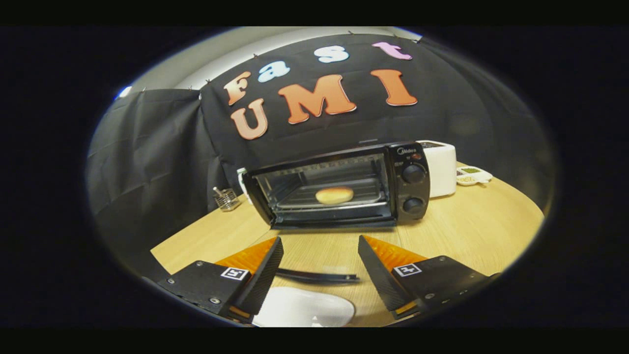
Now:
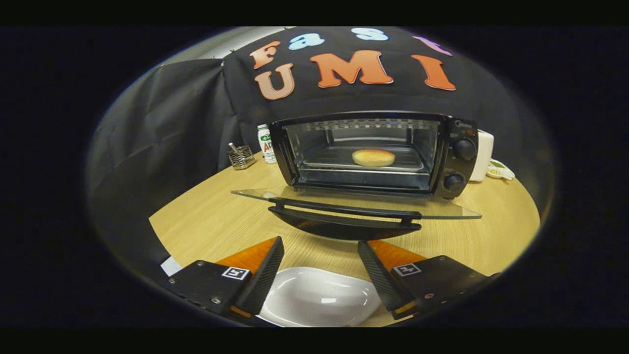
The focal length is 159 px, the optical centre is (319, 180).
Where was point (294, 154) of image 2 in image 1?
[267, 199]
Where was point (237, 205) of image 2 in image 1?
[226, 245]
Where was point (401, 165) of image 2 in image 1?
[361, 198]
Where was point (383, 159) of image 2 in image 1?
[341, 196]
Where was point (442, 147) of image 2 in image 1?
[392, 176]
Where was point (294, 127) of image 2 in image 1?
[263, 175]
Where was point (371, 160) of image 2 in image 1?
[330, 199]
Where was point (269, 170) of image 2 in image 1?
[252, 212]
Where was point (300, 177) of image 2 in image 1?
[277, 217]
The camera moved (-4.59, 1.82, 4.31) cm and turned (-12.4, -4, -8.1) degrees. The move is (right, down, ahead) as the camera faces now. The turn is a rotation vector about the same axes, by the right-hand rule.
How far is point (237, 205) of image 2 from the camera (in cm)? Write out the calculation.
Same point in image 1: (226, 245)
Lens distortion: too large to triangulate
Estimated depth ≈ 37.5 cm
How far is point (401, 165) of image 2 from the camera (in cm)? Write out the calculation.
Same point in image 1: (361, 198)
Lens distortion: too large to triangulate
Estimated depth ≈ 25.6 cm
